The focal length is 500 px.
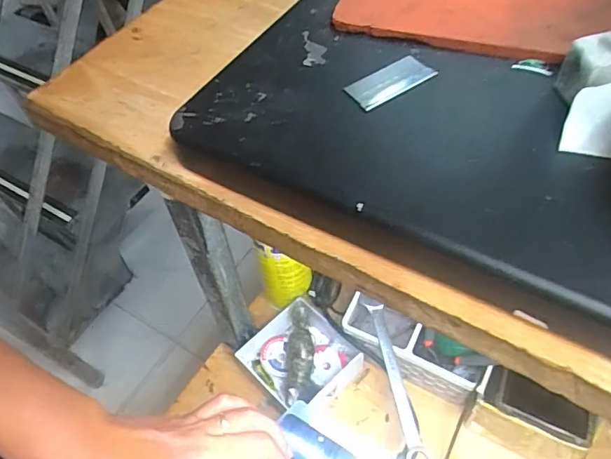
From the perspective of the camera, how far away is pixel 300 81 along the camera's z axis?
0.751 feet

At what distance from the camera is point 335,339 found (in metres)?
0.581

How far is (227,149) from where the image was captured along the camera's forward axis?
0.679ft

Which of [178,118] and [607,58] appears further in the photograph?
[178,118]

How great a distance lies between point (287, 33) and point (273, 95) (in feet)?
0.153

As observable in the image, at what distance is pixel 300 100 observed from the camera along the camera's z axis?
0.726 ft

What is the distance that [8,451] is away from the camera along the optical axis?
31.6cm

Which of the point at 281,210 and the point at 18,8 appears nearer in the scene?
the point at 281,210

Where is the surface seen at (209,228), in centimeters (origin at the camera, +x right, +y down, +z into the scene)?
(-8.3, -0.1, 43.2)

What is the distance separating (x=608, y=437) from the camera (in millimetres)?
505

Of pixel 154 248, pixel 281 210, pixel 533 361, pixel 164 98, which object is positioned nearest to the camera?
pixel 533 361

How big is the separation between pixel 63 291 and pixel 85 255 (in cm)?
11.3

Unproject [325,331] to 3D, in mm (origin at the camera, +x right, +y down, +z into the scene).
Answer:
(24, 120, 588)

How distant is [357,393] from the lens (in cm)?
56.1

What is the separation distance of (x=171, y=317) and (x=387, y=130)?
1477 mm

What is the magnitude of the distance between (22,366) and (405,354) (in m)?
0.339

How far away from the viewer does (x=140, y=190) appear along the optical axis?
123.3cm

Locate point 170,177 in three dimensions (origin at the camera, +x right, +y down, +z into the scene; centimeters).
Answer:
(-6.3, -2.4, 23.2)

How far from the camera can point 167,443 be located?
347mm

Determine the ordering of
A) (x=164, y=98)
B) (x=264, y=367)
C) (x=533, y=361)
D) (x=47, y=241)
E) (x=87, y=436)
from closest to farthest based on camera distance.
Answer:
(x=533, y=361)
(x=164, y=98)
(x=87, y=436)
(x=264, y=367)
(x=47, y=241)

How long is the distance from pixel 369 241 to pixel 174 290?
4.777 feet

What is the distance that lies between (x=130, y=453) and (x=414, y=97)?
0.290 metres

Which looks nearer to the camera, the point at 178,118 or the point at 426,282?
the point at 426,282
